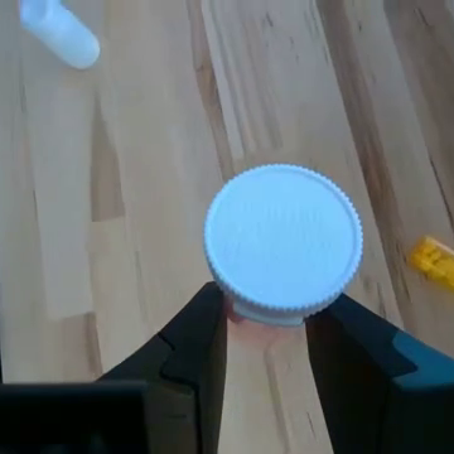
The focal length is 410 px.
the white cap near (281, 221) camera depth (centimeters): 7.1
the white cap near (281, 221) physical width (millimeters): 27
